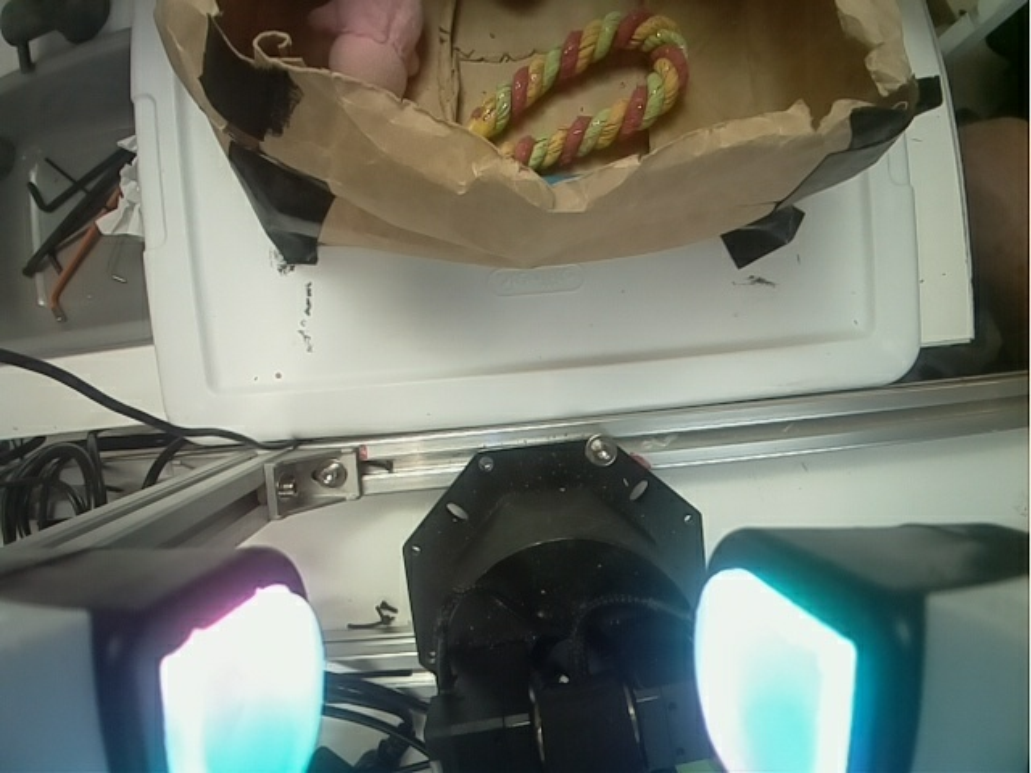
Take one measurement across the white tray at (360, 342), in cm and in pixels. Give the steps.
True size ≈ 44.1 cm
Opposite edges: (145, 210), (915, 351)
Size in pixels = √((915 - 145)² + (351 - 210)²) = 783 px
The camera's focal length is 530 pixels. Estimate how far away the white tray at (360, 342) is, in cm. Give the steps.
Distance from the camera = focal length · true size / size in pixels = 530 · 44.1 / 783 = 29.9 cm
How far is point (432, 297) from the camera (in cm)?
28.6
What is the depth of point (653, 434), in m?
0.287
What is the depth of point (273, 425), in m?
0.299
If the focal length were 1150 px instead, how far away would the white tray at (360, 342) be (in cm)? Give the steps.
Distance from the camera = focal length · true size / size in pixels = 1150 · 44.1 / 783 = 64.8 cm
